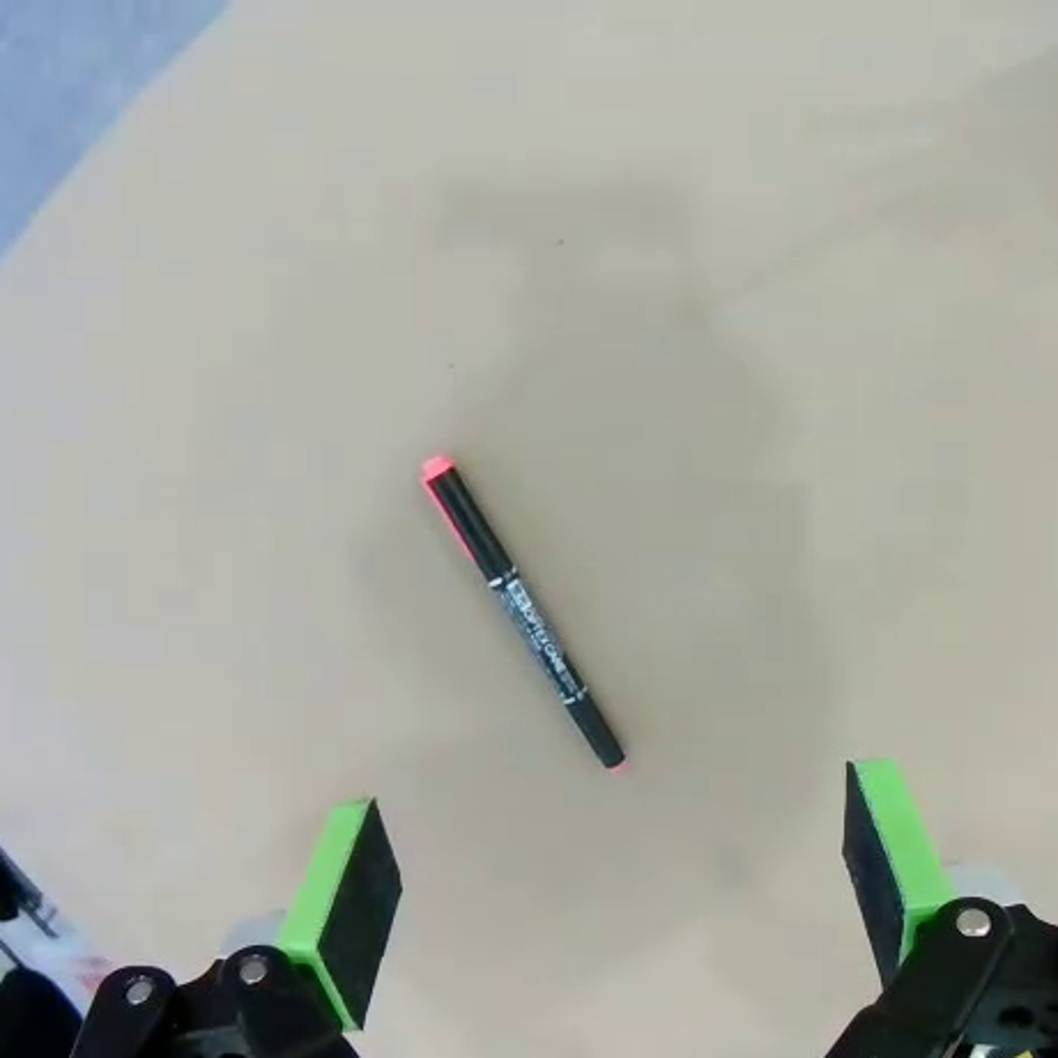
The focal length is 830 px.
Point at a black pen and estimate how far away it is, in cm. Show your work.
Location: (449, 493)
Edge pixels: (431, 461), (616, 768)
Size in the image = sqrt((616 - 431)^2 + (768 - 461)^2) = 358 px
Actual size: about 13.4 cm
Depth = focal length * actual size / size in the image = 830 * 13.4 / 358 = 31.1 cm
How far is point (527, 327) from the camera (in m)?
0.28
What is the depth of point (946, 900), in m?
0.10
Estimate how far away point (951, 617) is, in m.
0.30
